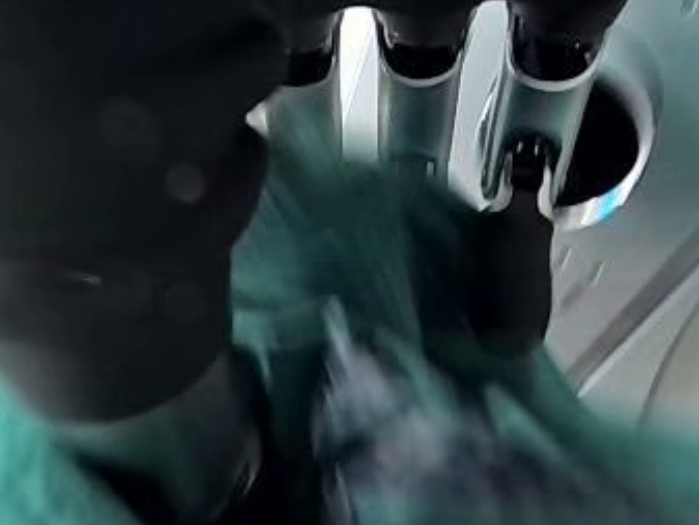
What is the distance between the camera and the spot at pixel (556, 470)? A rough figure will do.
That's 11 cm.
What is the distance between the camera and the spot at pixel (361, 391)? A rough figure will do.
That's 12 cm.
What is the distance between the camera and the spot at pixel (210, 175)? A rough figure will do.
That's 7 cm.
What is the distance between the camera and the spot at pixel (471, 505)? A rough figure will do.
That's 11 cm.
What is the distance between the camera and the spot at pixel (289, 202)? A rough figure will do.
That's 13 cm.
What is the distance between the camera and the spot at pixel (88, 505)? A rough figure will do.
That's 8 cm.
